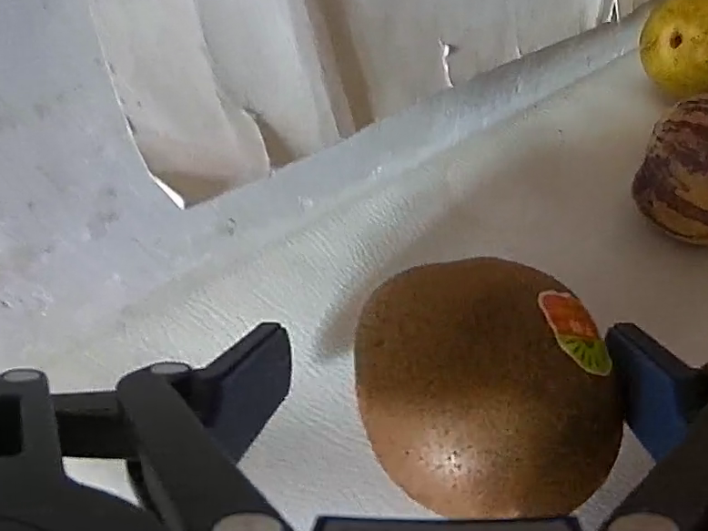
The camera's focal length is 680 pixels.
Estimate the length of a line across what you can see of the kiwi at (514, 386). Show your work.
Real span: about 5.0 cm
Edges: (357, 396), (616, 381)
Apparent span = sqrt((616 - 357)^2 + (396 - 381)^2) = 259 px
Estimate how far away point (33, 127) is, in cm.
13.5
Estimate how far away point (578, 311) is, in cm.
13.4
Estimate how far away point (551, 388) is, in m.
0.117
